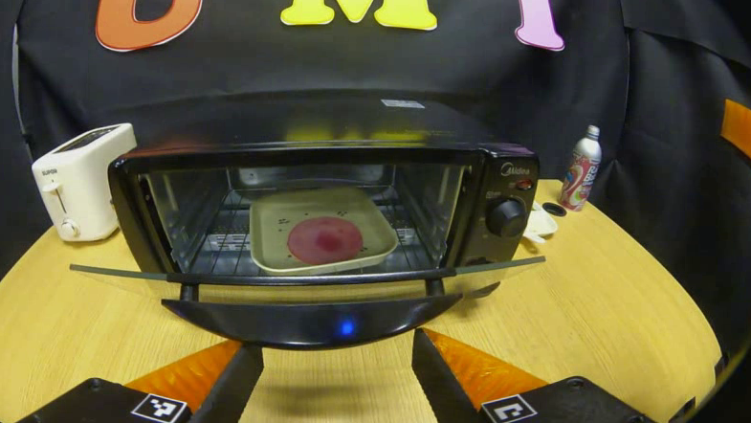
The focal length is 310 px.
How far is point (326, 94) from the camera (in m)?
0.550
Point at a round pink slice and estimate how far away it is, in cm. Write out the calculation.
Pixel: (324, 237)
Edges: (287, 245), (361, 234)
Apparent span = sqrt((361 - 287)**2 + (245 - 234)**2) = 75 px
True span ~ 7.0 cm
Distance from the camera = focal length * true span / apparent span = 310 * 7.0 / 75 = 28.9 cm
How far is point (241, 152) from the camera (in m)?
0.176
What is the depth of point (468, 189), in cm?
20.4
